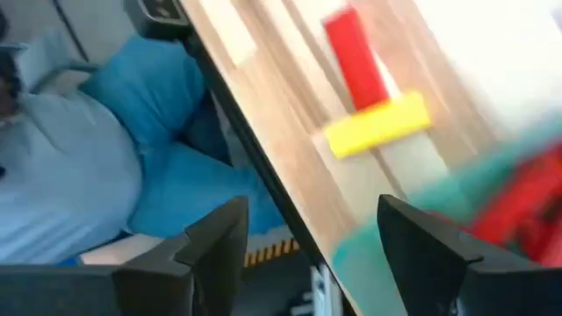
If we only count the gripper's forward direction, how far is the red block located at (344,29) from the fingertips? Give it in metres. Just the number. 0.137
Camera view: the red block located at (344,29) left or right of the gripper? right
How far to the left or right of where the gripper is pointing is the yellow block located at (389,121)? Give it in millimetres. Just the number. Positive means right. 66
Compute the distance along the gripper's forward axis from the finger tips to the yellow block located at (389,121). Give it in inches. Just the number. 4.3
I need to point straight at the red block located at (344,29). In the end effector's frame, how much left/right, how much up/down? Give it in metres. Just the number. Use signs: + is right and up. (0.034, 0.072)
